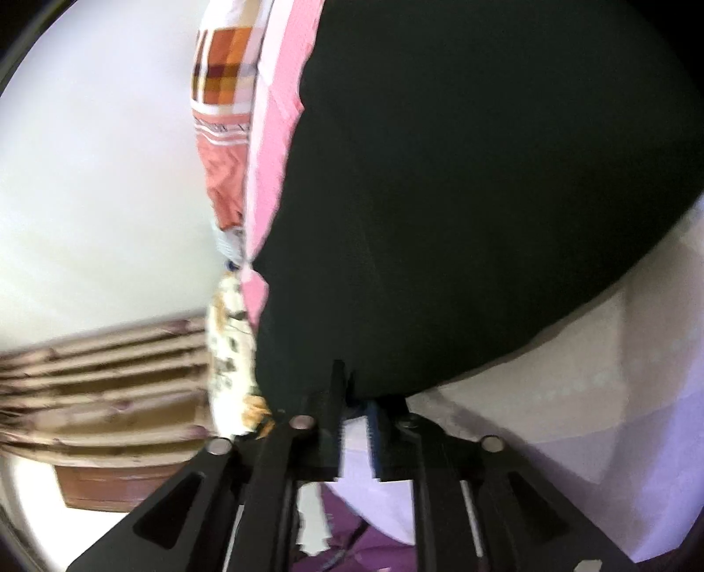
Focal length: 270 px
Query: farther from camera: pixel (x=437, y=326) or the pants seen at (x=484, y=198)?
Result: pixel (x=437, y=326)
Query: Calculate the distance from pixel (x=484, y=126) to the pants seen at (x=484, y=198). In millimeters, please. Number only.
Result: 23
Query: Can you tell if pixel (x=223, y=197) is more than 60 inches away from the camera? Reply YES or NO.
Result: NO
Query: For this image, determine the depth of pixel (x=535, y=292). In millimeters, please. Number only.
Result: 61
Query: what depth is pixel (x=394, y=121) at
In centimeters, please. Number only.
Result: 8.9
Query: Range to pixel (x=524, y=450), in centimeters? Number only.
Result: 6.5
